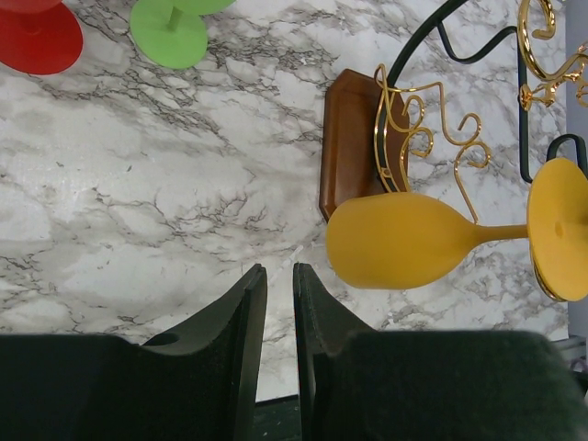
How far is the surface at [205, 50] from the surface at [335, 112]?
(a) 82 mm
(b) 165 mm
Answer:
b
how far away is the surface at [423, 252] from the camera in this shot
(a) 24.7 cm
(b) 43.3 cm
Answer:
a
